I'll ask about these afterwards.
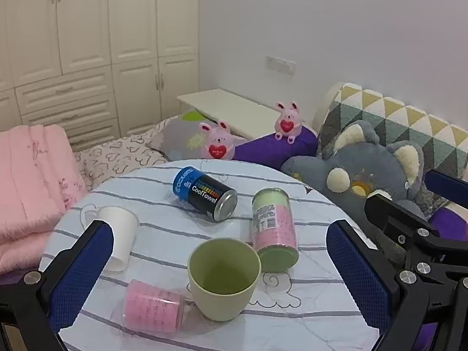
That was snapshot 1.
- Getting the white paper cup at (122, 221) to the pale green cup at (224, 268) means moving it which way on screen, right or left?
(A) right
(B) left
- A
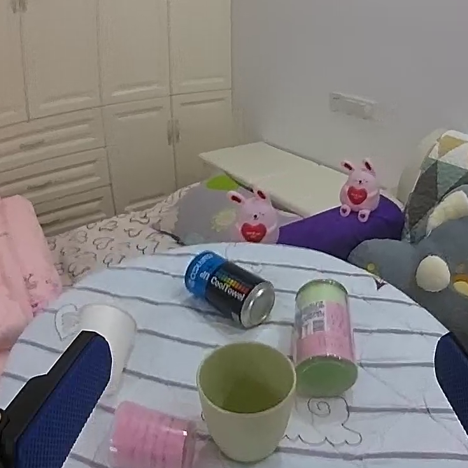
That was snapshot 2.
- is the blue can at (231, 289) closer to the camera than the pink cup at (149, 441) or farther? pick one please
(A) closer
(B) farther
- B
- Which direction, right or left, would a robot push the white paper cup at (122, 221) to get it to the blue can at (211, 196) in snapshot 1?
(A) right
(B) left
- A
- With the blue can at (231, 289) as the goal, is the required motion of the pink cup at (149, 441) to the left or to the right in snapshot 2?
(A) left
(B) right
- B
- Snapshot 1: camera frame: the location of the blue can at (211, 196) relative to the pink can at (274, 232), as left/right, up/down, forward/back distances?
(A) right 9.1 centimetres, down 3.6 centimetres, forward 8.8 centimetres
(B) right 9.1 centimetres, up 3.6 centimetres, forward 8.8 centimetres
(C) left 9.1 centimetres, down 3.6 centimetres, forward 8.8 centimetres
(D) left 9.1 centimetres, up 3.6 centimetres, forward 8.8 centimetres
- D
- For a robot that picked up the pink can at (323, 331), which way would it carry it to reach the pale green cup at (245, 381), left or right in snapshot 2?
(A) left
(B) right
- A
